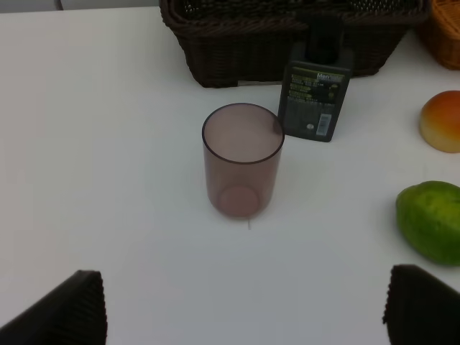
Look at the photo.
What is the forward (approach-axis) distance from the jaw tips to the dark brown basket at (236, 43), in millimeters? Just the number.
383

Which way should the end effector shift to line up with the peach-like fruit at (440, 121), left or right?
right

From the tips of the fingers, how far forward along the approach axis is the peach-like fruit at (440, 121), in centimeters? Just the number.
34.7

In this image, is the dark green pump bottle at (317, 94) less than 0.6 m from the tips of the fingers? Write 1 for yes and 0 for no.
1

